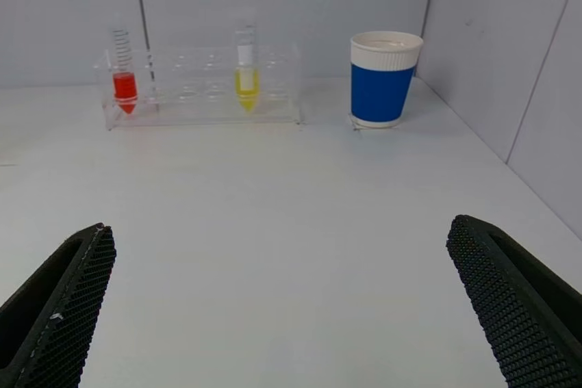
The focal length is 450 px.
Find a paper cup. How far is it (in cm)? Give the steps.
Pixel: (378, 89)
Endpoints: (386, 31), (386, 126)
Span in pixels = 126 − 31 = 95 px
Physical span ≈ 10.9 cm
Distance = focal length × physical span ÷ span in pixels = 450 × 10.9 ÷ 95 = 51.6 cm
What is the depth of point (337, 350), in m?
0.272
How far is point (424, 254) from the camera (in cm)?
34.1
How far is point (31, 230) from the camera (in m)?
0.381
